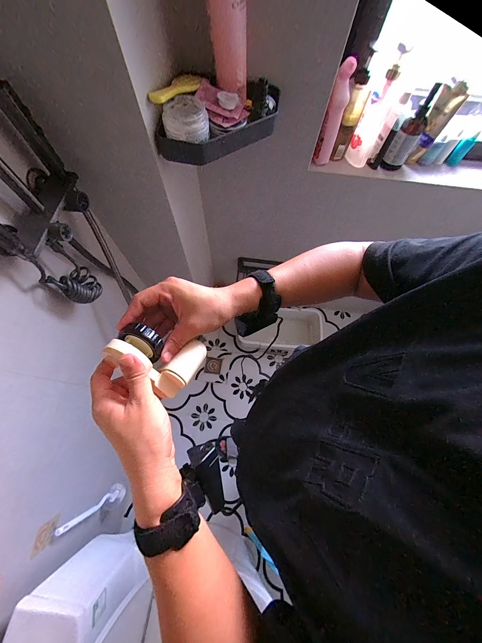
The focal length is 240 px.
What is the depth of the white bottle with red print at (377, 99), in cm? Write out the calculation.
Edges: (411, 45), (350, 164)
Physical size ≈ 36.1 cm
Apparent size = sqrt((411 - 350)^2 + (164 - 45)^2) = 134 px
Depth = focal length * physical size / apparent size = 240 * 36.1 / 134 = 64.7 cm
